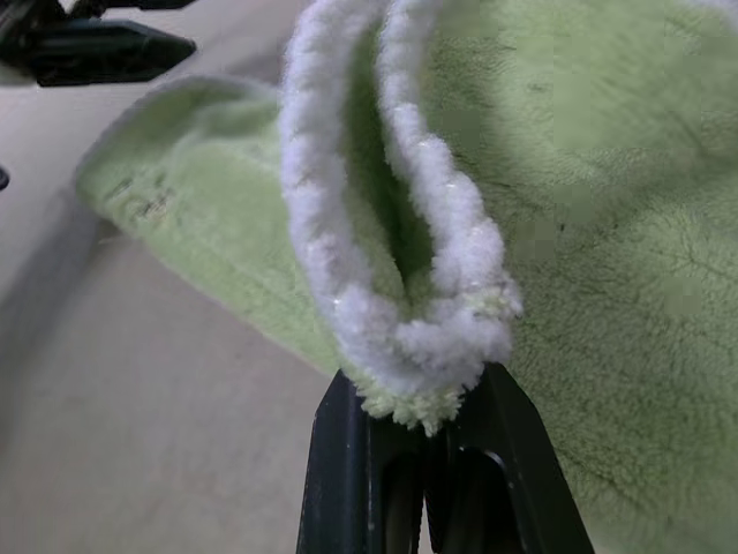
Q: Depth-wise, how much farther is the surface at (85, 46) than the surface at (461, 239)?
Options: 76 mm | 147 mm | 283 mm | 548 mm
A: 147 mm
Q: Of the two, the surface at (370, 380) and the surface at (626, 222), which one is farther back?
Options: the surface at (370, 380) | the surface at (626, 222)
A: the surface at (626, 222)
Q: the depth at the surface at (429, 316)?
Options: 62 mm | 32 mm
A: 62 mm
